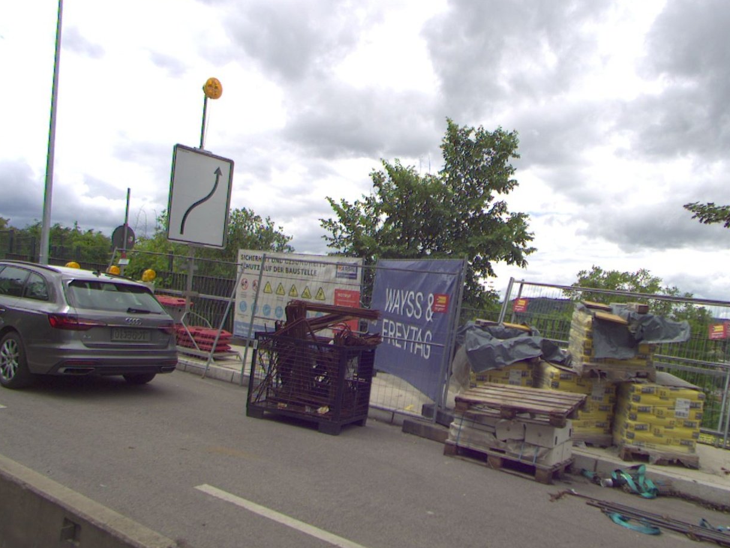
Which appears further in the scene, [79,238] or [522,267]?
[79,238]

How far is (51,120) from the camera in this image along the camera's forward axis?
61.3ft

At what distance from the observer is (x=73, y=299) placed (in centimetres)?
719

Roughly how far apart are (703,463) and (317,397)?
4.44 meters

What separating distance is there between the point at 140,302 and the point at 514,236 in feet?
24.1

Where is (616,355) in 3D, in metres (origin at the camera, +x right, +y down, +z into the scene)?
(2.74, 0.84, 6.18)

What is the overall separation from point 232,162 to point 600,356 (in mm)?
7808

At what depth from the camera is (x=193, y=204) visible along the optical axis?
35.6ft

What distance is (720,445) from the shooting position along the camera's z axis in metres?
7.08

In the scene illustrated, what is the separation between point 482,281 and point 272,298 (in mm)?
4605

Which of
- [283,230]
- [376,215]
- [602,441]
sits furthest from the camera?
[283,230]

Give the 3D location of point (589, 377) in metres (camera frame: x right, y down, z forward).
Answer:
(2.48, 1.09, 6.28)

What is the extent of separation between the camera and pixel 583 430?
656cm

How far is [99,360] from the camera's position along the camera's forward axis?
23.0 feet

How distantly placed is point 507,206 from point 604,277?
15572 millimetres

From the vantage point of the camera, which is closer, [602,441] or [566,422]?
[566,422]

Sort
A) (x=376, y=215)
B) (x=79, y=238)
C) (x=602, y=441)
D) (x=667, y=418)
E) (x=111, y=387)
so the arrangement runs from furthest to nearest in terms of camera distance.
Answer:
(x=79, y=238), (x=376, y=215), (x=111, y=387), (x=602, y=441), (x=667, y=418)

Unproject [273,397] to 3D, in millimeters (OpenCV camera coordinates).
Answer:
(-1301, 1715, 8599)

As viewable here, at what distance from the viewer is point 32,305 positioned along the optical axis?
7.20 meters

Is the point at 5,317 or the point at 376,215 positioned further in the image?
the point at 376,215

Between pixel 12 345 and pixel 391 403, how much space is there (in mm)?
4650

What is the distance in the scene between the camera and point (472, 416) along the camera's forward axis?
242 inches

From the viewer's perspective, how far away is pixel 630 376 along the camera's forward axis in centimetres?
623
